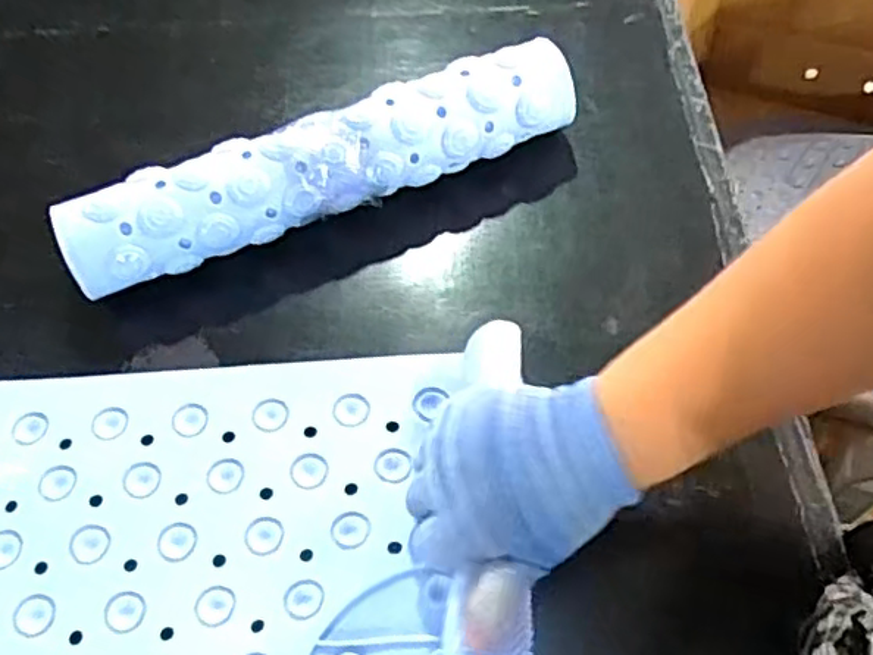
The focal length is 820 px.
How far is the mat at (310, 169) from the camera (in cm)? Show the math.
Opposite edges: (62, 255), (572, 80)
Actual span ≈ 37.3 cm
Span in pixels = √((572 − 62)² + (255 − 80)²) = 539 px
Distance = focal length × actual span / span in pixels = 820 × 37.3 / 539 = 56.7 cm
